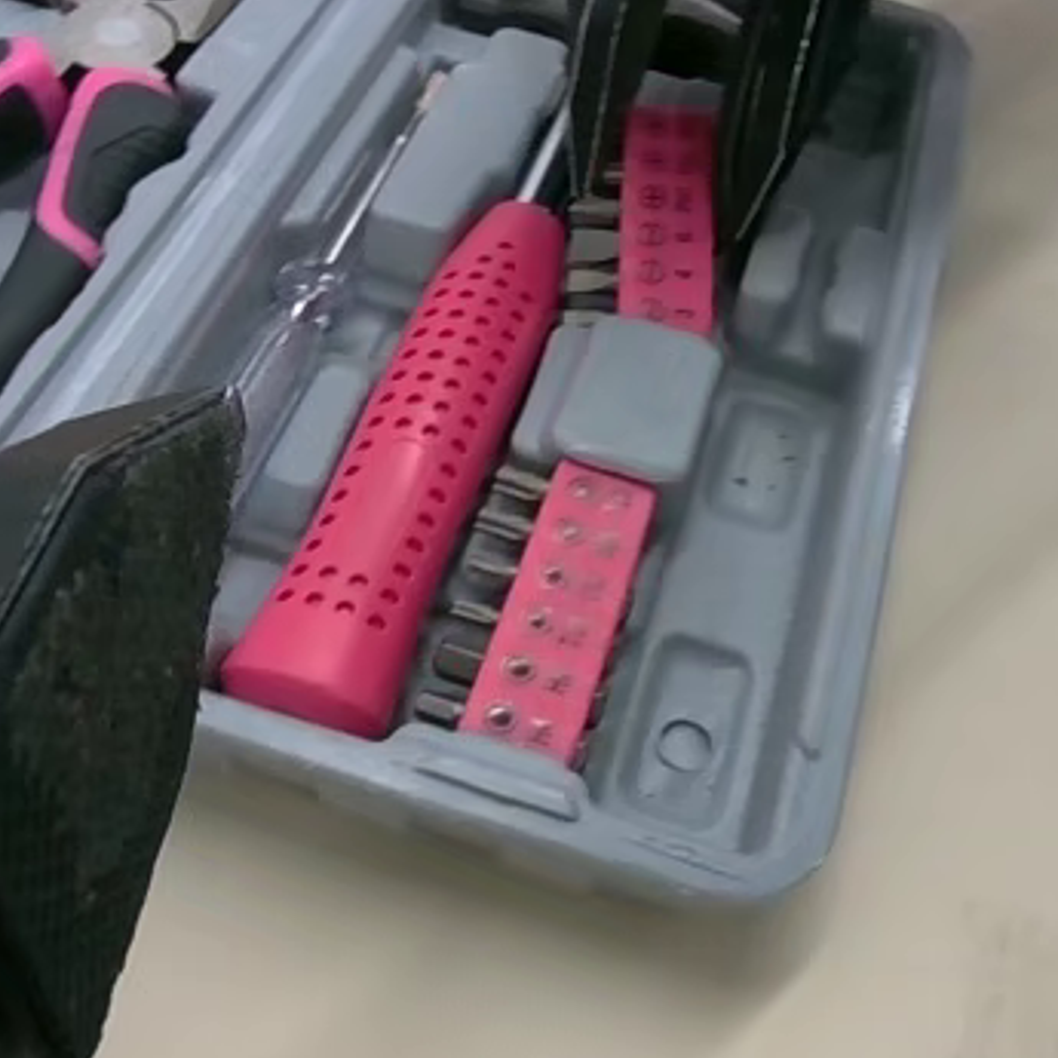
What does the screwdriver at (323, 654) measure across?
Around 22 millimetres, I'd say.

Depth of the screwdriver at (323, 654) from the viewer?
Maybe 157 millimetres.

